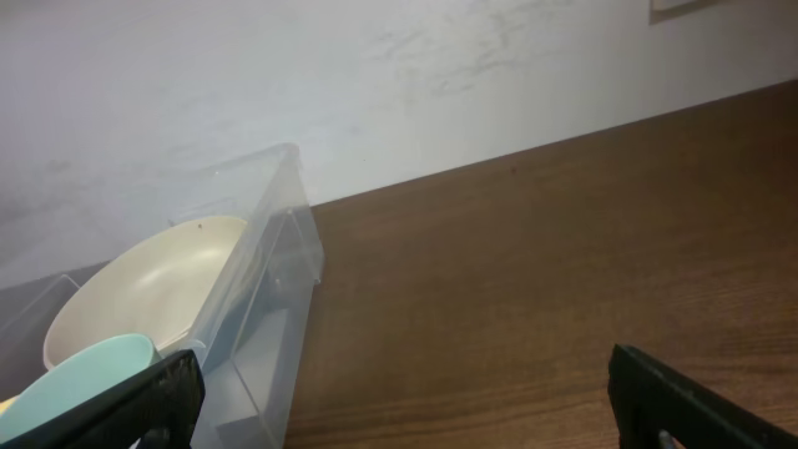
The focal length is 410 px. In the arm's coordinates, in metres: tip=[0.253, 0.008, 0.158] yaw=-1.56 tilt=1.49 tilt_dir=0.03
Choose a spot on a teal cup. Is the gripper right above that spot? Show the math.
Teal cup: pixel (122, 354)
Going straight down, the gripper lands: below the image
Offset right in the image: about -0.170 m
Offset up in the image: about 0.090 m
Image right, in the arm's axes = (cos(yaw), sin(yaw)) = (cos(-1.56), sin(-1.56)) = (0.011, -1.000)
Image up, in the arm's axes = (-sin(yaw), cos(yaw)) = (1.000, 0.011)
Move = offset right * image right + offset up * image up = -0.170 * (0.011, -1.000) + 0.090 * (1.000, 0.011) = (0.088, 0.171) m
Goal = tip + move = (0.253, 0.008) + (0.088, 0.171) = (0.341, 0.179) m
Length of the move = sqrt(0.088^2 + 0.171^2) = 0.192 m
Lined up (within 0.02 m)? 0.192 >= 0.02, so no
